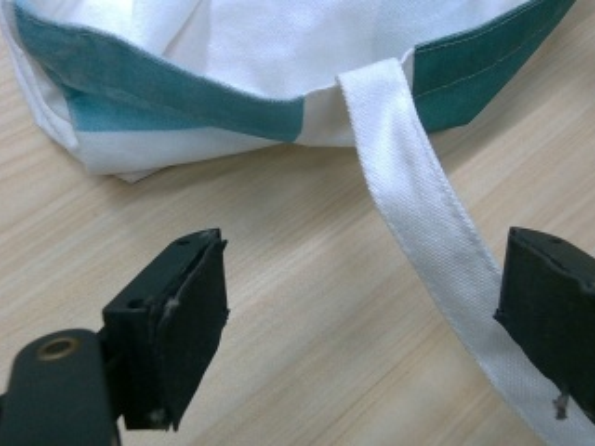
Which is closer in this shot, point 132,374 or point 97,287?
point 132,374

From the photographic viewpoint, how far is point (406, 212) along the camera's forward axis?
11.7 centimetres

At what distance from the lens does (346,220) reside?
178mm

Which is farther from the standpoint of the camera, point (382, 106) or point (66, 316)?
point (66, 316)

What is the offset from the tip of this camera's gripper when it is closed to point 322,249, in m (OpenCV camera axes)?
(-0.009, 0.005, 0.061)

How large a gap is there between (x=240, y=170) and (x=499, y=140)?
0.424 ft

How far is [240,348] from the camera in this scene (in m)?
0.155

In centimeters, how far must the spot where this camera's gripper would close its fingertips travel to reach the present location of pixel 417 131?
3.8

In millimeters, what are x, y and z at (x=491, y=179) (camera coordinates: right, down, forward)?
(93, -21, 186)

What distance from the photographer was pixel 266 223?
178mm

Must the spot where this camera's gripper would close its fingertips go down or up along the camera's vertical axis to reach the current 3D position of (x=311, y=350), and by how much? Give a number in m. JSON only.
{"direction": "down", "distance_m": 0.042}

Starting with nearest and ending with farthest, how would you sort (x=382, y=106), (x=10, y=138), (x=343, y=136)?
(x=382, y=106), (x=343, y=136), (x=10, y=138)

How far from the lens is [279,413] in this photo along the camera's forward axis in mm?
145

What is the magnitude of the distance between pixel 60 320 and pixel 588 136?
0.847 ft

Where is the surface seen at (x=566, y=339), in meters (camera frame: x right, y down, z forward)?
(0.051, 0.022, 0.072)

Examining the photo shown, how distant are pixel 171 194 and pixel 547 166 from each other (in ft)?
0.590

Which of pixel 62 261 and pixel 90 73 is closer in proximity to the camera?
pixel 90 73

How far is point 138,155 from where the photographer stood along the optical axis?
16.2cm

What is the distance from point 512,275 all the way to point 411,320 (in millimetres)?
75

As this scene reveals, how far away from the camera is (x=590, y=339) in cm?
6.6

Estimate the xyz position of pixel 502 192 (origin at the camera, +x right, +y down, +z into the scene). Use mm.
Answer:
(97, -15, 182)

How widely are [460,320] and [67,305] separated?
0.146 m

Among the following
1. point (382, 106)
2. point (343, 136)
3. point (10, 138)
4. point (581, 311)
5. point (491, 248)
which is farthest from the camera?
point (10, 138)

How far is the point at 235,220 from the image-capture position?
17.9 centimetres

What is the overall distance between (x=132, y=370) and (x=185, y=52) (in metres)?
0.145

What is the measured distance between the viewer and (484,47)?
14.9 cm

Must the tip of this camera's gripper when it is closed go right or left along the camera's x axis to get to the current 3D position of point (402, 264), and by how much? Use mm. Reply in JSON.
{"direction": "right", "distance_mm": 25}
